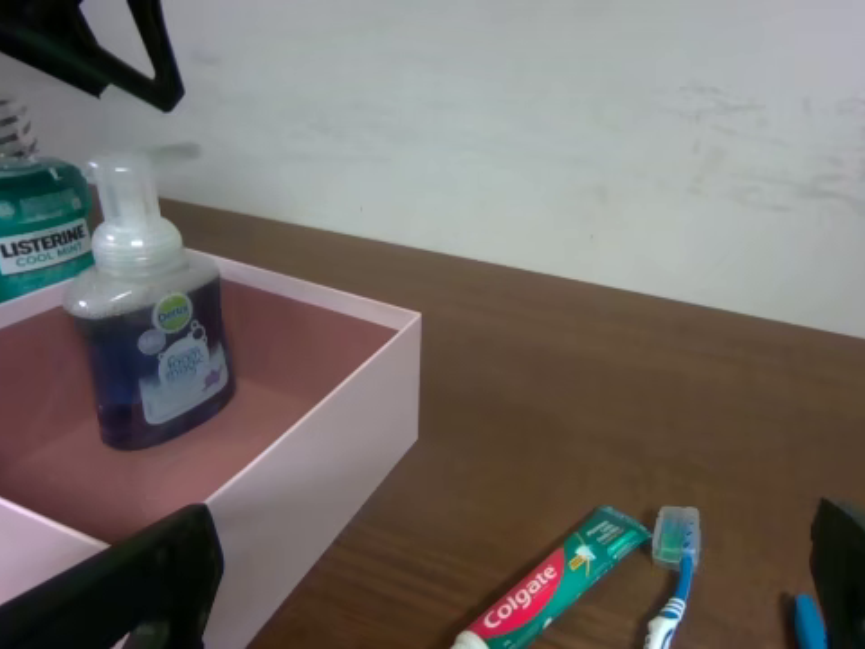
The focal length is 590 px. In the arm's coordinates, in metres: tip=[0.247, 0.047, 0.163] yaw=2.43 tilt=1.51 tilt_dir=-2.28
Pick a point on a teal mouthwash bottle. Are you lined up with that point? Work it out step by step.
Teal mouthwash bottle: pixel (15, 199)
Going straight down, the gripper lands: below the picture
Offset right in the picture: about -0.305 m
Offset up in the picture: about 0.286 m
Picture right, in the arm's axes = (cos(yaw), sin(yaw)) = (cos(2.43), sin(2.43)) = (-0.757, 0.653)
Picture up, in the arm's axes = (-sin(yaw), cos(yaw)) = (-0.653, -0.757)
Move = offset right * picture right + offset up * picture up = -0.305 * (-0.757, 0.653) + 0.286 * (-0.653, -0.757) = (0.044, -0.416) m
New position = tip + move = (0.247, 0.047) + (0.044, -0.416) = (0.291, -0.369) m
Distance to move = sqrt(0.044^2 + (-0.416)^2) = 0.418 m
Lined up (within 0.02 m)? 0.418 >= 0.02, so no
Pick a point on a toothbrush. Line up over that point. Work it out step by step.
Toothbrush: pixel (676, 539)
Going straight down, the gripper lands: below the picture
Offset right in the picture: about 0.108 m
Offset up in the picture: about 0.153 m
Picture right, in the arm's axes = (cos(yaw), sin(yaw)) = (cos(2.43), sin(2.43)) = (-0.757, 0.653)
Picture up, in the arm's axes = (-sin(yaw), cos(yaw)) = (-0.653, -0.757)
Move = offset right * picture right + offset up * picture up = 0.108 * (-0.757, 0.653) + 0.153 * (-0.653, -0.757) = (-0.182, -0.045) m
New position = tip + move = (0.247, 0.047) + (-0.182, -0.045) = (0.065, 0.002) m
Distance to move = sqrt((-0.182)^2 + (-0.045)^2) = 0.187 m
Lined up before moving (within 0.02 m)? 0.187 >= 0.02, so no
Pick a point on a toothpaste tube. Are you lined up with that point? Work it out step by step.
Toothpaste tube: pixel (575, 568)
Going straight down, the gripper lands: below the picture
Offset right in the picture: about 0.051 m
Offset up in the picture: about 0.128 m
Picture right, in the arm's axes = (cos(yaw), sin(yaw)) = (cos(2.43), sin(2.43)) = (-0.757, 0.653)
Picture up, in the arm's axes = (-sin(yaw), cos(yaw)) = (-0.653, -0.757)
Move = offset right * picture right + offset up * picture up = 0.051 * (-0.757, 0.653) + 0.128 * (-0.653, -0.757) = (-0.122, -0.064) m
New position = tip + move = (0.247, 0.047) + (-0.122, -0.064) = (0.125, -0.017) m
Distance to move = sqrt((-0.122)^2 + (-0.064)^2) = 0.138 m
Lined up (within 0.02 m)? 0.138 >= 0.02, so no
